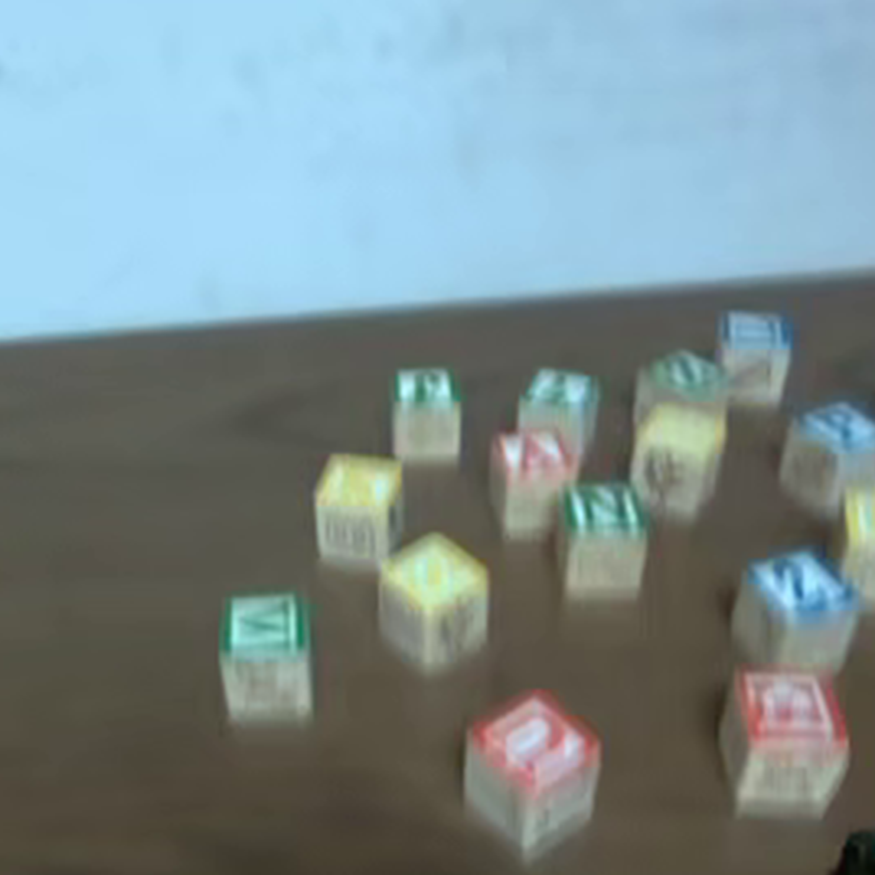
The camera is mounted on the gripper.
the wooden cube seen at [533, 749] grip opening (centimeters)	4.7
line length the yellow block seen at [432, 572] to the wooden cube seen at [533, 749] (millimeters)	85
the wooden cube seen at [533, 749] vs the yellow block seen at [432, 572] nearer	wooden cube
